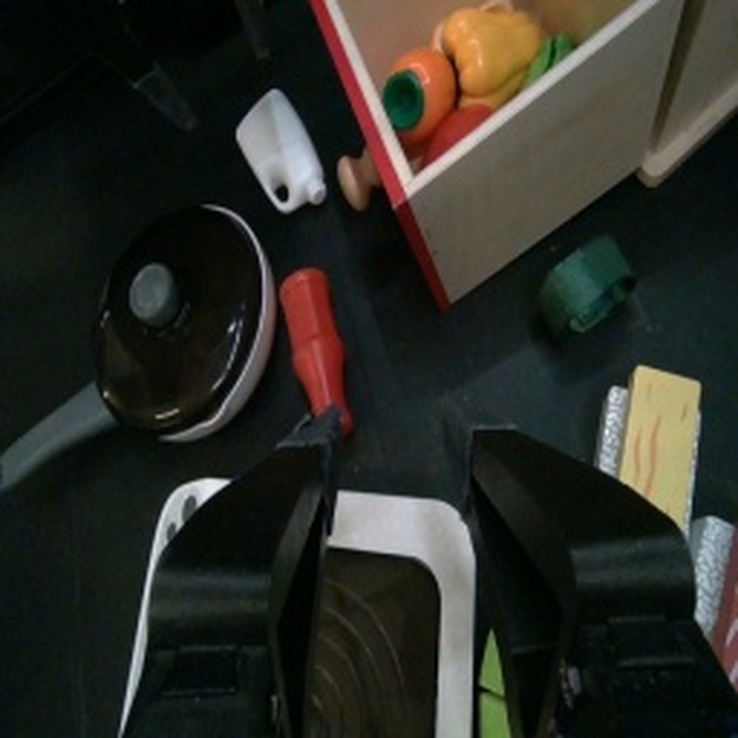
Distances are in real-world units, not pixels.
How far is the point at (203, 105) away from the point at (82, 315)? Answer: 0.156 m.
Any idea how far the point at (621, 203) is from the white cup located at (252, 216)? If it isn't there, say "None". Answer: None
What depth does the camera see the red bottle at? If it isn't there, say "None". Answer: 0.245 m.
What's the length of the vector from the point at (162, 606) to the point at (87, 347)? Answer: 0.314 m.
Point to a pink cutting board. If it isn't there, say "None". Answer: None
